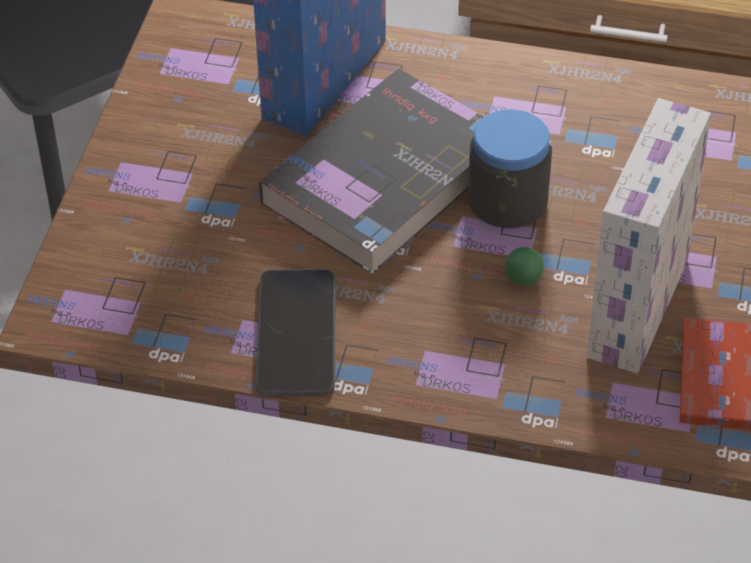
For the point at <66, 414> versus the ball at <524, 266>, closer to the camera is the ball at <524, 266>.
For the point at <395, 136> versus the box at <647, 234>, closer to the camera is the box at <647, 234>.
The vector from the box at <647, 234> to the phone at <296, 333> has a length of 0.4 m.
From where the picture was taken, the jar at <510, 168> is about 2.0 m away.
